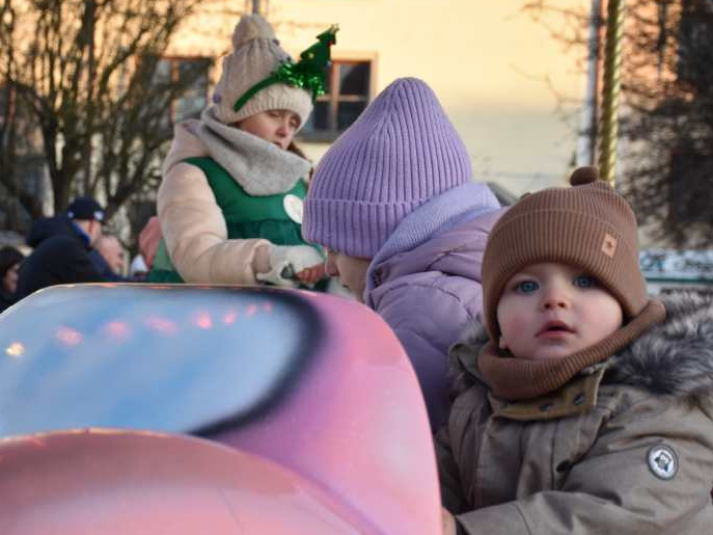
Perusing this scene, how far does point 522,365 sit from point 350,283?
0.79 m

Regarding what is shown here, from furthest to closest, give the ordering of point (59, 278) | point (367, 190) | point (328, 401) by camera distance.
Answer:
point (59, 278)
point (367, 190)
point (328, 401)

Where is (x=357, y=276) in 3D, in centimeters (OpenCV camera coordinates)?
(0, 2, 248)

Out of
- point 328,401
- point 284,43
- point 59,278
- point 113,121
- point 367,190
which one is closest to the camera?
point 328,401

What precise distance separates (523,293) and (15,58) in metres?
10.3

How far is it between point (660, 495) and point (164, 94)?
10732 millimetres

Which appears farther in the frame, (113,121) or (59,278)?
(113,121)

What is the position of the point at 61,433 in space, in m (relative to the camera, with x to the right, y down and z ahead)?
(-0.28, 0.16, 1.19)

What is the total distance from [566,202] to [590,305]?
15cm

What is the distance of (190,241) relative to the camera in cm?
327

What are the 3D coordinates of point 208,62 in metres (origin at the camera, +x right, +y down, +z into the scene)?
(-1.47, -2.02, 12.61)

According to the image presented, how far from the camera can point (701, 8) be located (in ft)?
43.4

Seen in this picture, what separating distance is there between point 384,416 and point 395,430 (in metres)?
0.02

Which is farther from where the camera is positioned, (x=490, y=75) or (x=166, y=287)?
(x=490, y=75)

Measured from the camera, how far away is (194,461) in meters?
1.16

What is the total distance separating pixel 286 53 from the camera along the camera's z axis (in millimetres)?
3646

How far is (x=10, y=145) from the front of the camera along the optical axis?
11.7 meters

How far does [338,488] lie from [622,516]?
45 centimetres

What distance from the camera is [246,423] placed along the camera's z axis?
1.34m

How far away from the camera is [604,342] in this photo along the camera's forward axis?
1.78 metres

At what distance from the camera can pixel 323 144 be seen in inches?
745

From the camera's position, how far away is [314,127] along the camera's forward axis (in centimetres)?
1929

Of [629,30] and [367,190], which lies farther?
[629,30]
